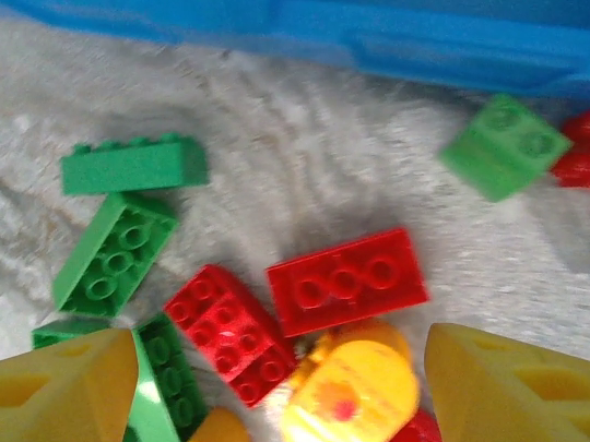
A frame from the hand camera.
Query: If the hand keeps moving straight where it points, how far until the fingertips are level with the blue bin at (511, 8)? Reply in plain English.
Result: Only counting the approach direction, the blue bin at (511, 8) is forward of the fingertip plane by 5.0 in.
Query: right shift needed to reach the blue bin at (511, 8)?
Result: yes
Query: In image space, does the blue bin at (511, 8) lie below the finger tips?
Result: No.
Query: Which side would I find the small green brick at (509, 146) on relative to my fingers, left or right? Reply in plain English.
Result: From the hand's current position, the small green brick at (509, 146) is to the right.
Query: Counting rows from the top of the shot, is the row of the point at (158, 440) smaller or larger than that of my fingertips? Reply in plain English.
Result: The row number is larger for the point at (158, 440).
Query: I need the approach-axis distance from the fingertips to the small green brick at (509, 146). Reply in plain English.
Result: Depth-wise, along the approach, the small green brick at (509, 146) lies in front of the fingers by 3.2 in.
